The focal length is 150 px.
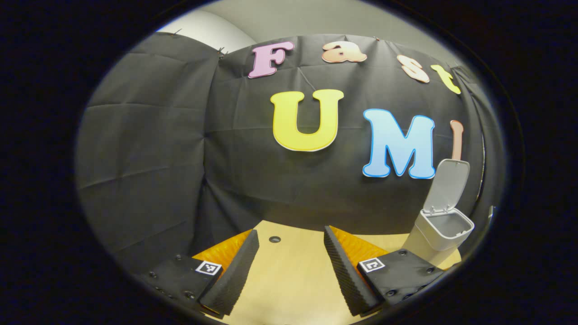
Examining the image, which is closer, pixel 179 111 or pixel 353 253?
pixel 353 253

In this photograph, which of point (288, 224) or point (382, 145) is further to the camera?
point (288, 224)

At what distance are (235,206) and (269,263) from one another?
0.500 meters

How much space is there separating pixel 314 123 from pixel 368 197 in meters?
0.467

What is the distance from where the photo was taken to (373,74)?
1.624 ft

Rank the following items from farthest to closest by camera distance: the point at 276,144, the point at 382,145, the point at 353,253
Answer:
the point at 276,144
the point at 382,145
the point at 353,253

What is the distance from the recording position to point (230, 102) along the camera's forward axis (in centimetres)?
78.4

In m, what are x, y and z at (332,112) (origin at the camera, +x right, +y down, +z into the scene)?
(0.189, -0.271, 0.589)

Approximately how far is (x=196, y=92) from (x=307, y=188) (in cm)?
95.6

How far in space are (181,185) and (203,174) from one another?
19.6cm

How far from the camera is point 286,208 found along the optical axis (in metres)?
0.732

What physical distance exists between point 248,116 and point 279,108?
0.653 ft

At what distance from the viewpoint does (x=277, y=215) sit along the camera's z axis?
0.762 meters

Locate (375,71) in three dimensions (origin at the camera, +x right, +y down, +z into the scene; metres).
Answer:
(0.434, -0.545, 0.486)

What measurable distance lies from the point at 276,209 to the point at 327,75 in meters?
0.853

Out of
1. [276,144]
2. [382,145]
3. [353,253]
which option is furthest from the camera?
[276,144]

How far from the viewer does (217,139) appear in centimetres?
83.9

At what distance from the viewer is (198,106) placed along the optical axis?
72.6cm

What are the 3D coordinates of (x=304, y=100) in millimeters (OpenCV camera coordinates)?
(69, -360, 638)

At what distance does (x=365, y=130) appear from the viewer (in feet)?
1.831

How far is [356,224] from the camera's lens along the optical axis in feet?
2.011

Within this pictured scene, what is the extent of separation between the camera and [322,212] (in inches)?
26.14
